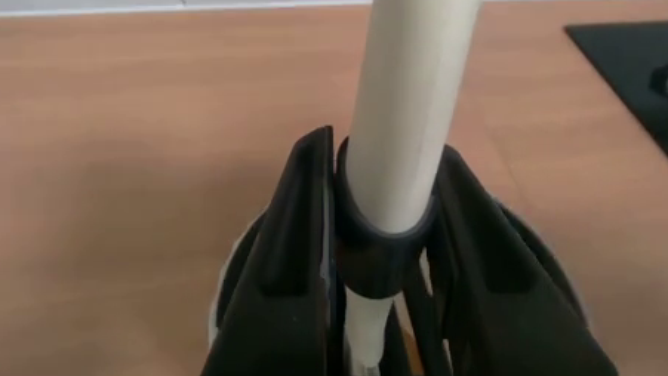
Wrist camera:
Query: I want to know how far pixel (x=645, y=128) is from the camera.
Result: 0.587 m.
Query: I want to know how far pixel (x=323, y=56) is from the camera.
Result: 0.571 m.
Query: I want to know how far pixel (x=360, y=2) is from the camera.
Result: 0.689 m.
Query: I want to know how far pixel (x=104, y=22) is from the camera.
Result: 0.563 m.
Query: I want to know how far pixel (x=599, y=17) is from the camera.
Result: 0.761 m.
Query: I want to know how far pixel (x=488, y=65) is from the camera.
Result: 0.632 m.
